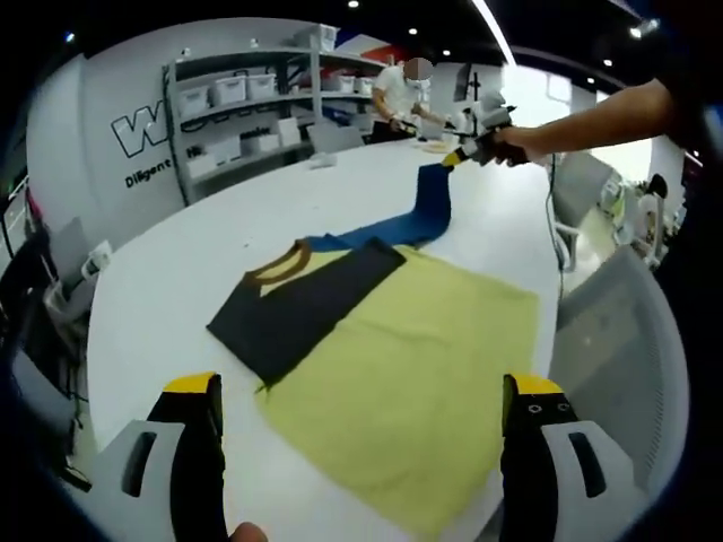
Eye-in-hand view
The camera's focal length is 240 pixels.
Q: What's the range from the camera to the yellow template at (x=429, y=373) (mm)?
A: 244 millimeters
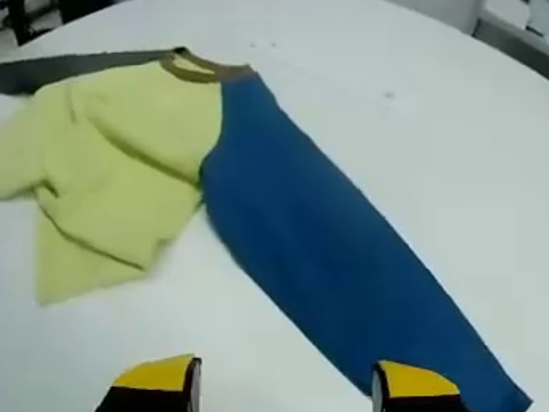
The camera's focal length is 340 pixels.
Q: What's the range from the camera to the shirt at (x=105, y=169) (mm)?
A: 286 millimeters
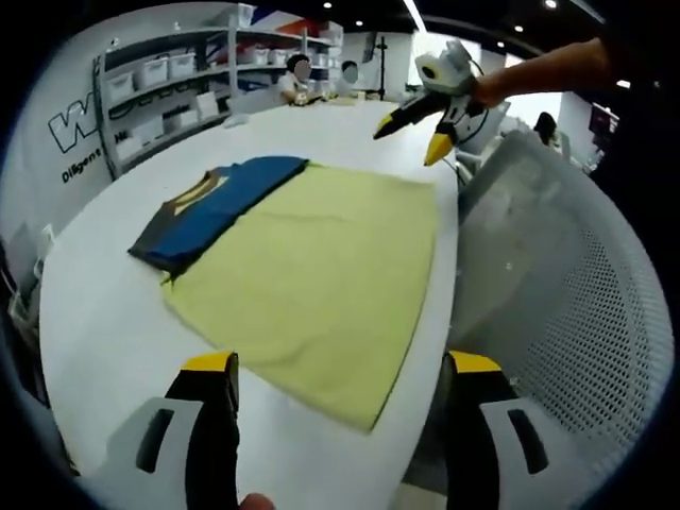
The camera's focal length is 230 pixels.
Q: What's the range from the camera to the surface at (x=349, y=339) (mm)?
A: 171 millimeters
